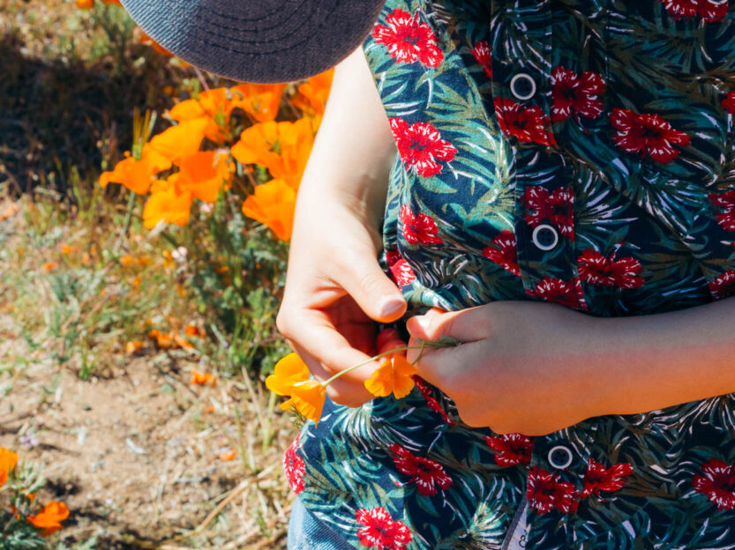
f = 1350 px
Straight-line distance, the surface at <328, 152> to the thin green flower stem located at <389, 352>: 19.2 cm.
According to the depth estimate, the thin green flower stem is 94.5 cm from the camera.
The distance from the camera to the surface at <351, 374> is 96.0 cm.
